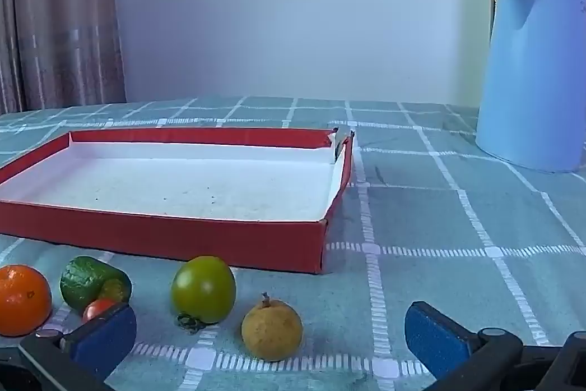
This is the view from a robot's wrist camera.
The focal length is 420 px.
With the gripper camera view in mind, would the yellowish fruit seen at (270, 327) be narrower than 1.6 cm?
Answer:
no
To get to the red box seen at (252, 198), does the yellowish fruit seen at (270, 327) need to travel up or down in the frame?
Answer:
up
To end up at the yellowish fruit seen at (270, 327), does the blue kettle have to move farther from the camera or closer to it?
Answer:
closer
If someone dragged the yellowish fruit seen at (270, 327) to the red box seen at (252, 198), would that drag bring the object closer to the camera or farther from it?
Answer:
farther
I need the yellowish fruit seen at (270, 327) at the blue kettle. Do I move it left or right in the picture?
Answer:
right
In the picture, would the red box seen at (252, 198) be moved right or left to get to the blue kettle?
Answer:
right
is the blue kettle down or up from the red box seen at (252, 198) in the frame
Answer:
up
